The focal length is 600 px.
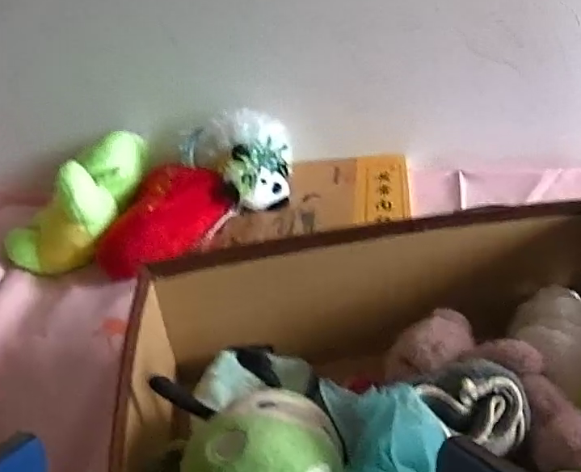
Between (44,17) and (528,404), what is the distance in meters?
0.60

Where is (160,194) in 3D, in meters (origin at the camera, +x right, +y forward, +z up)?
(-0.124, 0.566, 0.041)

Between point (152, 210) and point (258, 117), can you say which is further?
point (258, 117)

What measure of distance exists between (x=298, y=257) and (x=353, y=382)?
0.322 feet

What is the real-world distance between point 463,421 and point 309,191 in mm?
381

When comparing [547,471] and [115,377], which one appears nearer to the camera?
[547,471]

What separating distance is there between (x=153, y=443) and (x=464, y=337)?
0.615 ft

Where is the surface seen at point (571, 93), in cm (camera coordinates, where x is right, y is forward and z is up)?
(30.0, 58.0, 15.6)

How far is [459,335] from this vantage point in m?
0.34

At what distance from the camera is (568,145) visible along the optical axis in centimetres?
61.1

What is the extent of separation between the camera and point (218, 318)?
1.273 ft

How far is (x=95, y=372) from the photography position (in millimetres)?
458

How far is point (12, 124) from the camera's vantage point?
0.67 metres

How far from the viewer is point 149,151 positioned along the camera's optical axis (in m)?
0.67

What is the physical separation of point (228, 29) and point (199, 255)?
316 millimetres

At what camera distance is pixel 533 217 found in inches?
14.80

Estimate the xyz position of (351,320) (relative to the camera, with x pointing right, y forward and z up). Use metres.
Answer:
(0.042, 0.402, -0.057)

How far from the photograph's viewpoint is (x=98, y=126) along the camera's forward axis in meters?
0.66

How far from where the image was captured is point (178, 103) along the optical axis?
63.9 cm

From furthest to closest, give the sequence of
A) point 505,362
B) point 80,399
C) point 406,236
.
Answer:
point 80,399, point 406,236, point 505,362

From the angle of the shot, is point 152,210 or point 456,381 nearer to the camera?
point 456,381

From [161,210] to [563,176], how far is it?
0.42 meters

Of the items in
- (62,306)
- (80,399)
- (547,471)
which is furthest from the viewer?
(62,306)
